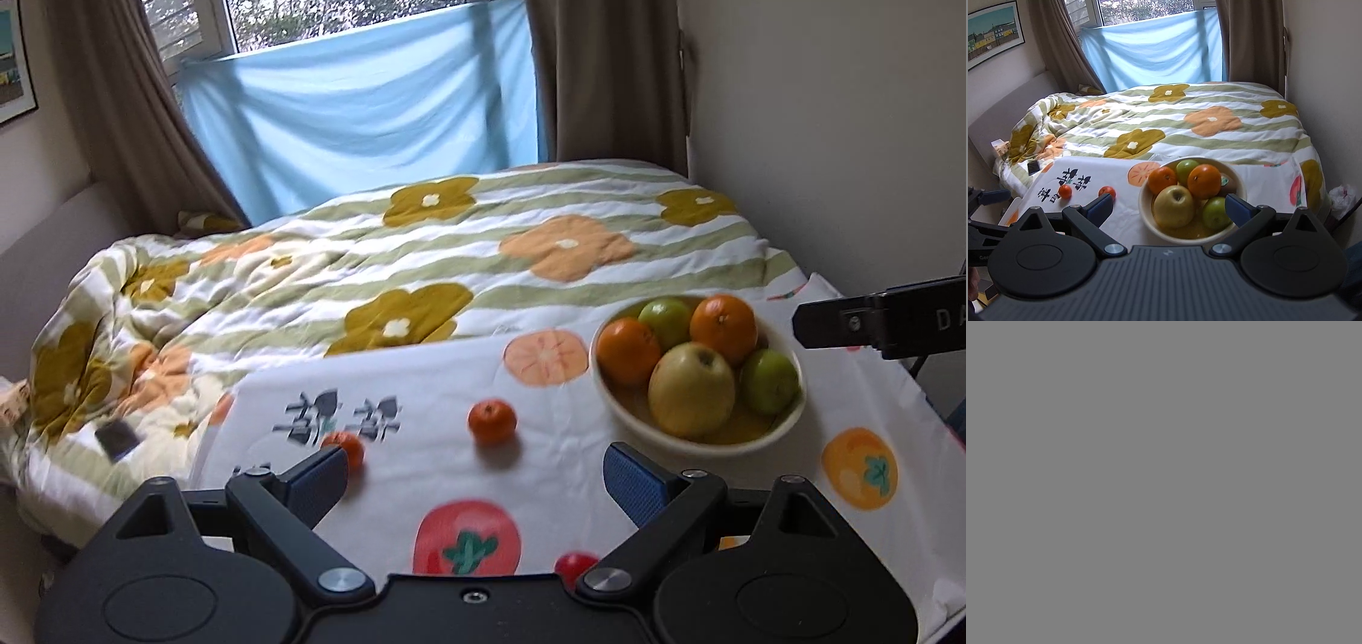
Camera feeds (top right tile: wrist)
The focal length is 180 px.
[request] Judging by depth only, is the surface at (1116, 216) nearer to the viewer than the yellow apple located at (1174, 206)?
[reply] No
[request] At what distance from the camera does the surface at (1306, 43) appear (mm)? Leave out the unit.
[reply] 712
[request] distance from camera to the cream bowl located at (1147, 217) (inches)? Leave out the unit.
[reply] 12.3
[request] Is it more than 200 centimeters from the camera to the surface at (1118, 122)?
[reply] No
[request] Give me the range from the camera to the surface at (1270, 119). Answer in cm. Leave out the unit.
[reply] 81.9
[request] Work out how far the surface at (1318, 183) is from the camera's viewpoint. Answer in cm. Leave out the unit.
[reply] 48.4
